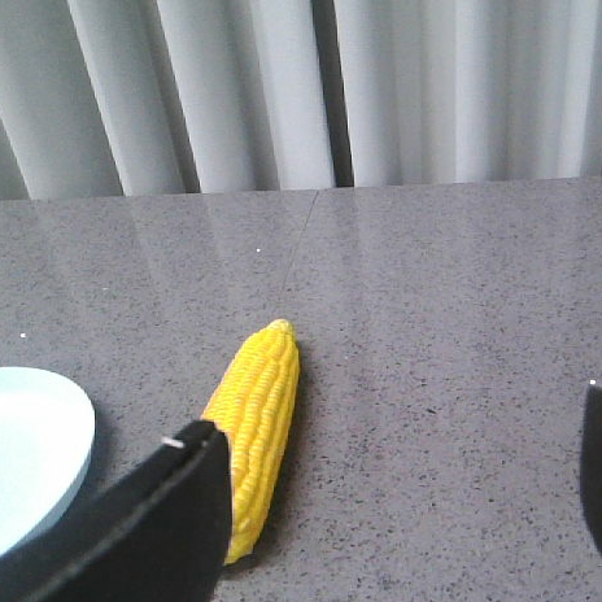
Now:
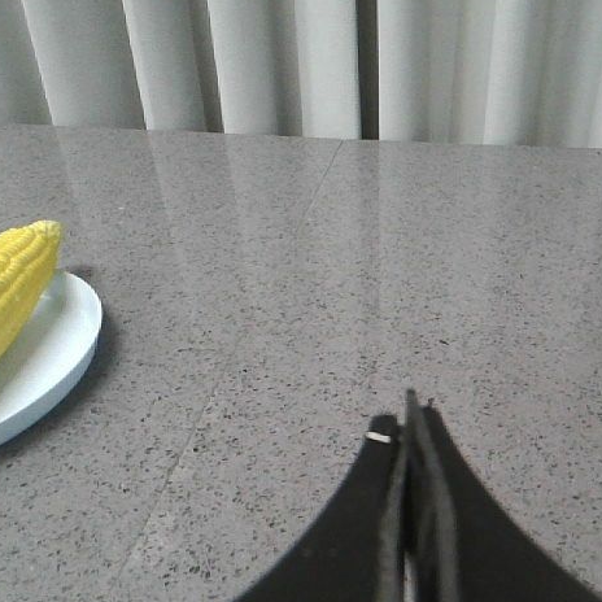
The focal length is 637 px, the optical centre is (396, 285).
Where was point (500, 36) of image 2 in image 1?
[462, 80]
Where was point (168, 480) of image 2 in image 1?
hidden
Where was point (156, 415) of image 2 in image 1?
hidden
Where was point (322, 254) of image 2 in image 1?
[306, 323]
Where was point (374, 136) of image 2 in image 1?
[348, 184]
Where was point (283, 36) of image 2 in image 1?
[250, 96]
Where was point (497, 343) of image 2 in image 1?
[483, 407]
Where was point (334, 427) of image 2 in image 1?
[330, 518]
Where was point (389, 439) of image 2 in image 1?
on the gripper
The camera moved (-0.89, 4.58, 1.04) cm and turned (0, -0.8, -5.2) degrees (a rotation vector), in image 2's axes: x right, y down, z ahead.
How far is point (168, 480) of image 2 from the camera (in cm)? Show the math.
Match in image 1: hidden, so can't triangulate
Depth by eye ≈ 29.8 cm
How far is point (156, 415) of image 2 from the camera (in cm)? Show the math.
Match in image 1: hidden, so can't triangulate
Depth by eye ≈ 33.4 cm
